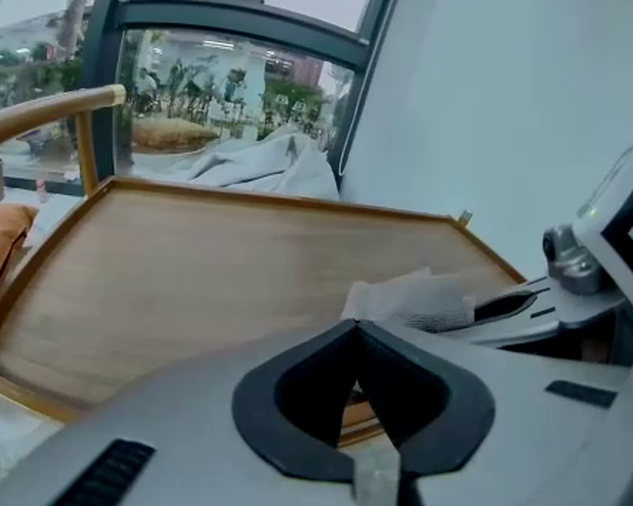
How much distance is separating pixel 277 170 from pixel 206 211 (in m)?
0.364

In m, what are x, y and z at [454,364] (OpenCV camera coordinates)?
(0.045, 0.040, 0.062)

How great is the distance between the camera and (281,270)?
222 millimetres

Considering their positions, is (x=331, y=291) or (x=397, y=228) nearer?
(x=331, y=291)

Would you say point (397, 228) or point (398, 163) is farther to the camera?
point (398, 163)

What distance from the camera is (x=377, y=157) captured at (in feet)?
1.879

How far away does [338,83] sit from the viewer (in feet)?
2.008

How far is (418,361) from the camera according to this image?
2.67 inches

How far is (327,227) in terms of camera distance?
29.8 centimetres

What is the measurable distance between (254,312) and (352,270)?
11.6cm

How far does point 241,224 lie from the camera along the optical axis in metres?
0.262

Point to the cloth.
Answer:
[409,302]

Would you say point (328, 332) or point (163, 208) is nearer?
point (328, 332)

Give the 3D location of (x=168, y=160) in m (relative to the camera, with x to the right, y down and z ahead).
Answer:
(-0.592, -0.338, 0.730)

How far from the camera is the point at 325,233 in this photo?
11.34 inches

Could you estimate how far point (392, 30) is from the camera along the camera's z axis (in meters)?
0.403

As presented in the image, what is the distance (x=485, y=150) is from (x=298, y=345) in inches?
20.69

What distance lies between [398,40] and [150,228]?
72.4cm
